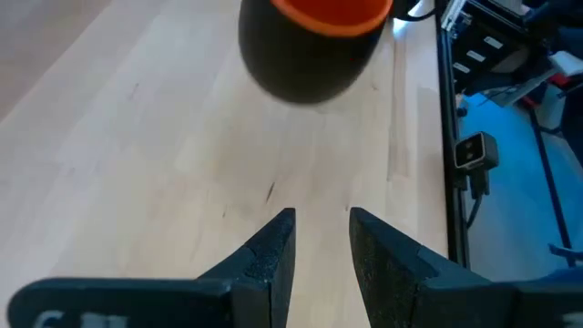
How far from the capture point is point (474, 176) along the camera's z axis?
0.387 meters

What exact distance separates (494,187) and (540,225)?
1.210 feet

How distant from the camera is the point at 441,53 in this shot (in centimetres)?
54.6

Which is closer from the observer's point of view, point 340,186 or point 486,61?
point 340,186

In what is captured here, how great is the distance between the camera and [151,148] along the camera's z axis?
28.2cm

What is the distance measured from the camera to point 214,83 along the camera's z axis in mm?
338

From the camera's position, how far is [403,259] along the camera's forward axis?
6.7 cm

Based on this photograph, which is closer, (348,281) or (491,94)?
(348,281)

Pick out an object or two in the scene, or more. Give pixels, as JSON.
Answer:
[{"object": "orange-red mug", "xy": [311, 46]}]

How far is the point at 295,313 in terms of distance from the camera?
266mm

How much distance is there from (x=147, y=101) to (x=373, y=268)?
0.294 metres

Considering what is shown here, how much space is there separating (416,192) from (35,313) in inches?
15.46

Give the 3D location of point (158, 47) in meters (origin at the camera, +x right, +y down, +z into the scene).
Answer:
(-0.154, -0.135, 0.330)

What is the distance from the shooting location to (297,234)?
0.978 ft

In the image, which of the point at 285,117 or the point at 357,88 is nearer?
the point at 285,117

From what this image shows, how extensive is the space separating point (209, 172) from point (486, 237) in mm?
1701

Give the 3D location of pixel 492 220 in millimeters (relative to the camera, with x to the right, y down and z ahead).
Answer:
(1091, 290, 1606)

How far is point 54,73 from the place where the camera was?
0.911 ft
